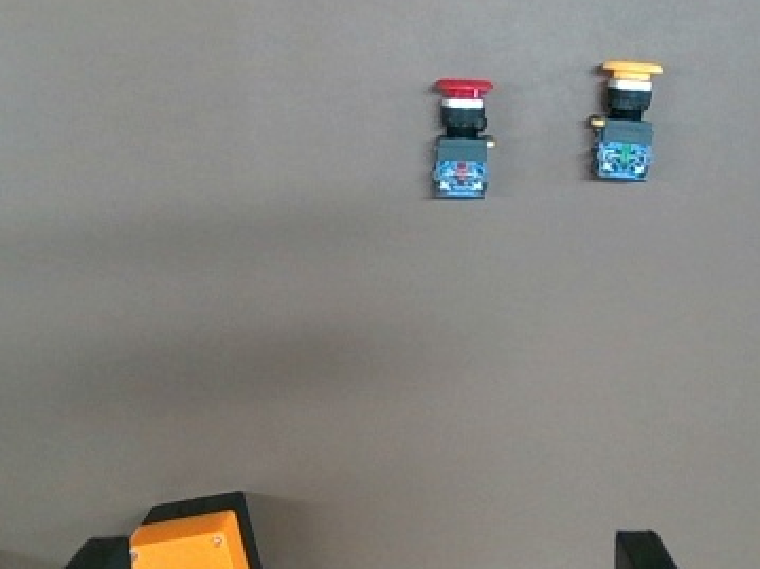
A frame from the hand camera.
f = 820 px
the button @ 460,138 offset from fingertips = 4 cm right, 9 cm up, 39 cm forward.
